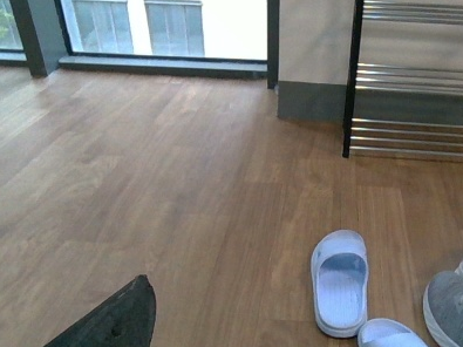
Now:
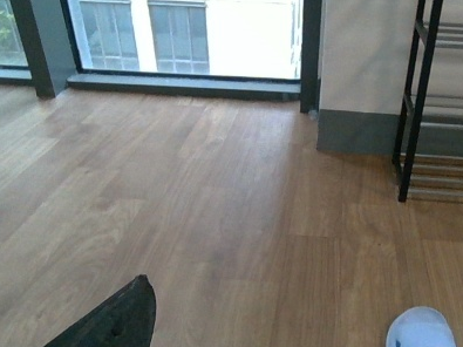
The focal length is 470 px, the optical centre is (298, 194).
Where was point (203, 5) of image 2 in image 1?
[199, 3]
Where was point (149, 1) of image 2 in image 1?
[146, 0]
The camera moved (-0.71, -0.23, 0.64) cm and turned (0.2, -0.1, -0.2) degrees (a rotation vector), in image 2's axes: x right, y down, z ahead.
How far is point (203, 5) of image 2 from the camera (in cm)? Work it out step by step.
Same point in image 1: (199, 3)
Lens distortion: small
With the camera's turn undone = (199, 3) rotated by (-0.2, 0.1, 0.2) degrees = (201, 5)
Disparity in x = 201 - 203 = -2 px, too small to triangulate
Depth by eye ≈ 173.2 cm
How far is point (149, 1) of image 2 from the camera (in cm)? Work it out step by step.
Same point in image 1: (146, 0)
Lens distortion: small
With the camera's turn undone = (146, 0) rotated by (-0.2, 0.1, 0.2) degrees = (148, 1)
Disparity in x = 148 - 149 = -1 px, too small to triangulate
Depth by eye ≈ 174.1 cm
